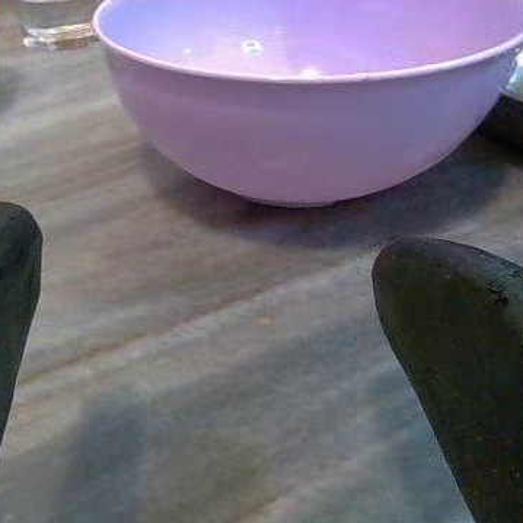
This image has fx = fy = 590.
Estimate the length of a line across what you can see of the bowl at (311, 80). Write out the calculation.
Real size ~ 11.7 cm
Endpoints: (114, 80), (507, 80)
Size in pixels = 507 - 114 = 393 px
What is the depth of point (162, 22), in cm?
23.4
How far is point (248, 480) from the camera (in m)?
0.130
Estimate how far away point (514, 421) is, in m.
0.069
